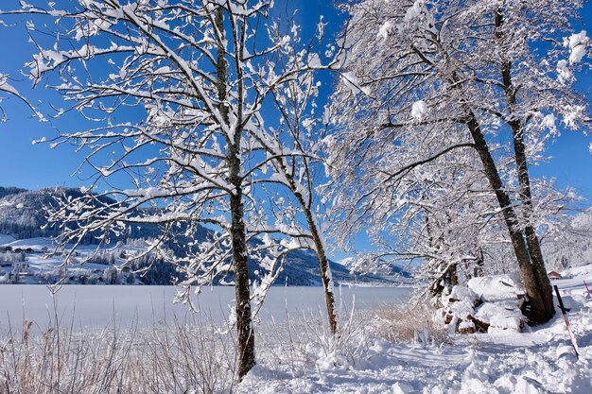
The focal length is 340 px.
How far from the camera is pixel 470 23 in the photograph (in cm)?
751

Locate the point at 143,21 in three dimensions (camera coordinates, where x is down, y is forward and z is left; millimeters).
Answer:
(-1702, 3279, 1478)

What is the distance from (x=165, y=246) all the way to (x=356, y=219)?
4183 mm

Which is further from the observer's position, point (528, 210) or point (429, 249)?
point (429, 249)

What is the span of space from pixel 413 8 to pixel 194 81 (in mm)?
4021

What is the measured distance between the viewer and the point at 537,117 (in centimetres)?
623

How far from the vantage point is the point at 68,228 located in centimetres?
445

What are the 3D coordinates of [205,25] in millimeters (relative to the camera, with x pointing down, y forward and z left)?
(-2634, 5188, 1382)

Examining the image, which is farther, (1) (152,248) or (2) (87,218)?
(1) (152,248)

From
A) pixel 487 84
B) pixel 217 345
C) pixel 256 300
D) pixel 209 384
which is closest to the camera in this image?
pixel 209 384

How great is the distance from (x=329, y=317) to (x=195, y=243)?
2.82 metres

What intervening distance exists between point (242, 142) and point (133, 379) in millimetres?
3267

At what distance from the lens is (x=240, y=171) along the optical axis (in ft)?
14.0

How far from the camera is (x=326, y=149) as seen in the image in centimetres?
777

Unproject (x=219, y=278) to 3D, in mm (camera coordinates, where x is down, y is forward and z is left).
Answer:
(1541, 6422, 1442)

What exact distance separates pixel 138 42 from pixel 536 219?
702cm

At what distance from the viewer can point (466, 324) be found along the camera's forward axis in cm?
724

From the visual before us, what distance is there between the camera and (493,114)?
731cm

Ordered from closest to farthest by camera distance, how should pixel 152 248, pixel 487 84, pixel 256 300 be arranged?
pixel 152 248 < pixel 256 300 < pixel 487 84

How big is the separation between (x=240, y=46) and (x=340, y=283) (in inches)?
134

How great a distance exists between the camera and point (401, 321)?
23.9ft

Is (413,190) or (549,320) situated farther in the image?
(413,190)

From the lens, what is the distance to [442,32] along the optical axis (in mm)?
6871
